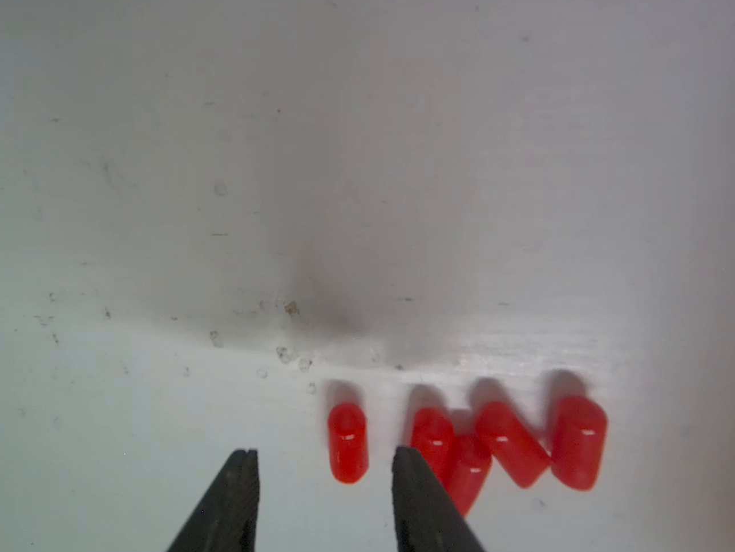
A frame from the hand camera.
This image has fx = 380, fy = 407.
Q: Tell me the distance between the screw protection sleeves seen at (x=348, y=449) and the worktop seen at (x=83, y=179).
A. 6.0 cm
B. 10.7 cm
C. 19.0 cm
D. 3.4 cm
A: B
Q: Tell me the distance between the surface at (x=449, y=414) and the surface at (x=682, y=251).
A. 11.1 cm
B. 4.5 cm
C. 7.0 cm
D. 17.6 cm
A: C
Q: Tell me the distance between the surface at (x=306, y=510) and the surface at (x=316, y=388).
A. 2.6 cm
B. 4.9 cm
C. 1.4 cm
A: B
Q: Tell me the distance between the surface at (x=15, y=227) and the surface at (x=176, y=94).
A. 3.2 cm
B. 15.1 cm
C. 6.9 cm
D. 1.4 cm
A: C
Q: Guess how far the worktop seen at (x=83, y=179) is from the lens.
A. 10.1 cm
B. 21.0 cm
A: A
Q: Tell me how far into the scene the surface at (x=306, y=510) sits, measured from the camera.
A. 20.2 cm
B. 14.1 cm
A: B
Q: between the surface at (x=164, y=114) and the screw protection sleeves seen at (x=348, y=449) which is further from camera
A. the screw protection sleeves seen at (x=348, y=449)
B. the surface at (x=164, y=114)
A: A
